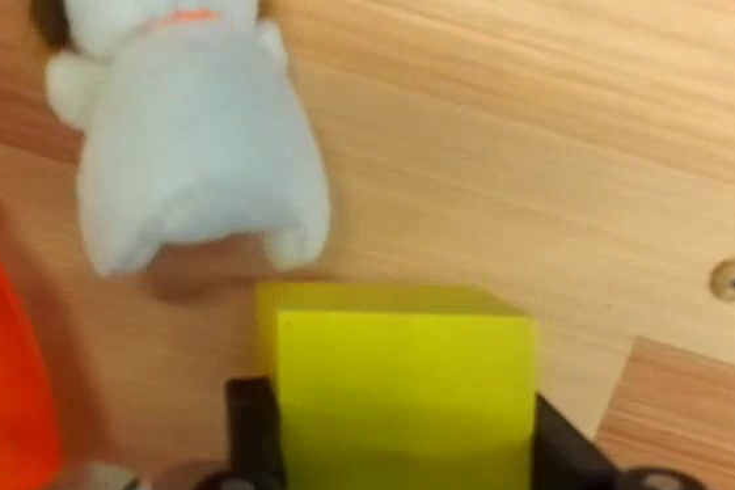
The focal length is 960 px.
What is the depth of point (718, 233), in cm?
18.4
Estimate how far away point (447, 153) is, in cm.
18.5
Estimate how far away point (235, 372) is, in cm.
19.9
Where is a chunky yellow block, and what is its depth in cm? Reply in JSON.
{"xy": [396, 359], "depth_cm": 15.2}
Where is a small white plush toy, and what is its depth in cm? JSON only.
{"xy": [169, 88], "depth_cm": 14.9}
